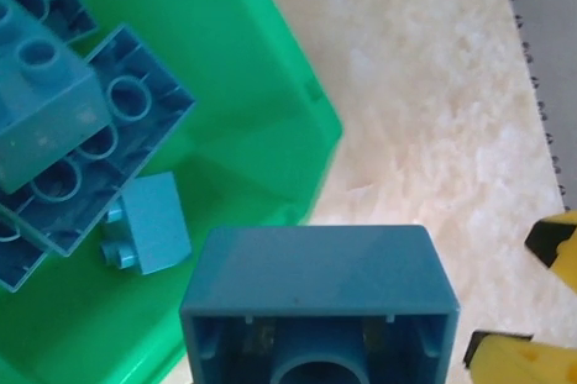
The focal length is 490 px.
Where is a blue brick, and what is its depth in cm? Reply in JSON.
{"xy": [59, 206], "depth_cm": 13.5}
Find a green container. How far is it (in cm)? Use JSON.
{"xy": [87, 333], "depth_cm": 16.8}
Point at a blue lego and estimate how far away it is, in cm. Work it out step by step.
Position in the image: (320, 327)
Opposite edges: (193, 375), (445, 375)
Span in pixels = 445 - 193 = 252 px
True span ≈ 3.2 cm
Depth = focal length × true span / span in pixels = 490 × 3.2 / 252 = 6.2 cm
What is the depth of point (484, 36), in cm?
35.6
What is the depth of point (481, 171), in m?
0.354
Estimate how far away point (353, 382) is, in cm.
7.0
